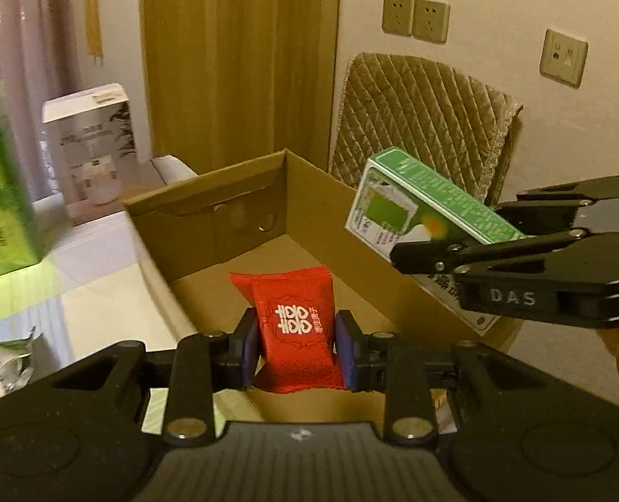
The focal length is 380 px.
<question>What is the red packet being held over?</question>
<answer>An open cardboard box</answer>
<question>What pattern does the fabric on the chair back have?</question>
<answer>A quilted diamond pattern</answer>
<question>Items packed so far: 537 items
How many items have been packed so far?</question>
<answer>So far, 537 items have been packed.</answer>
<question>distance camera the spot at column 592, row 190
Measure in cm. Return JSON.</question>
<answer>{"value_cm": 17.7}</answer>
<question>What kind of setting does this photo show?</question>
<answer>It shows an indoor room with a cloth-covered table, a chair and wall sockets.</answer>
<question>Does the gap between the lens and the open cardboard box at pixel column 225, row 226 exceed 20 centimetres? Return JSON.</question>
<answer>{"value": true}</answer>
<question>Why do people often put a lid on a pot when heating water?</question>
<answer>A lid traps heat, so the water boils sooner.</answer>
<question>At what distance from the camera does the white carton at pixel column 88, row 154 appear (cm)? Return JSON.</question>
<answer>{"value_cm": 47.8}</answer>
